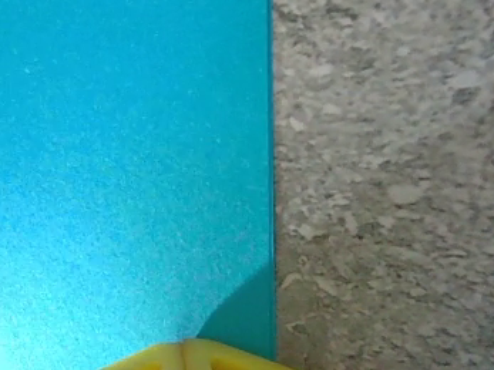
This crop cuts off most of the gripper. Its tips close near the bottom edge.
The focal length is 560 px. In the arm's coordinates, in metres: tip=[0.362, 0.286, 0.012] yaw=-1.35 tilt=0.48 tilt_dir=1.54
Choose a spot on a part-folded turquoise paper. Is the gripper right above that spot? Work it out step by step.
Part-folded turquoise paper: at (22, 0)
Where the gripper would land: (190, 367)
Gap right in the picture ≈ -0.024 m
Gap up in the picture ≈ 0.060 m
Picture right, in the arm's axes = (cos(yaw), sin(yaw)) = (cos(-1.35), sin(-1.35)) = (0.219, -0.976)
Picture up, in the arm's axes = (-sin(yaw), cos(yaw)) = (0.976, 0.219)
Move = gap right * picture right + gap up * picture up = -0.024 * (0.219, -0.976) + 0.060 * (0.976, 0.219) = (0.053, 0.037) m
Goal = tip + move = (0.362, 0.286) + (0.053, 0.037) = (0.415, 0.323) m
Length of the move = sqrt(0.053^2 + 0.037^2) = 0.065 m
Lined up (within 0.02 m)? 0.065 >= 0.02, so no
